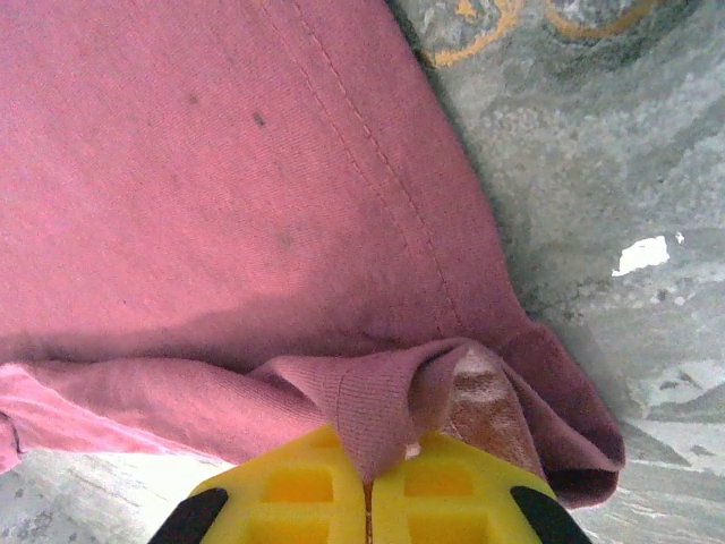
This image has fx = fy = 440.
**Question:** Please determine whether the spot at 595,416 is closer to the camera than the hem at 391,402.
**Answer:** nope

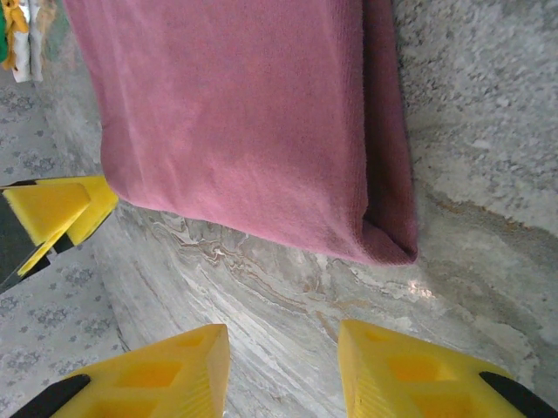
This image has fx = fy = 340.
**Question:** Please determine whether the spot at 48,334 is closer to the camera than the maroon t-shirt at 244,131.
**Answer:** nope

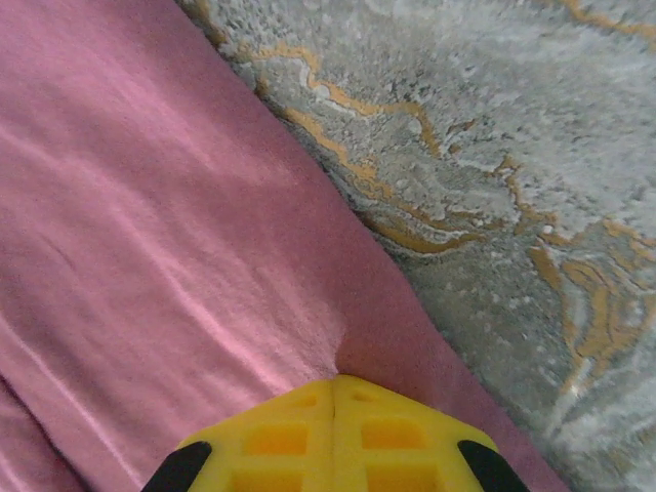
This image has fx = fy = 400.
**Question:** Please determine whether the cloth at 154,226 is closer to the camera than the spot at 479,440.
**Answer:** nope

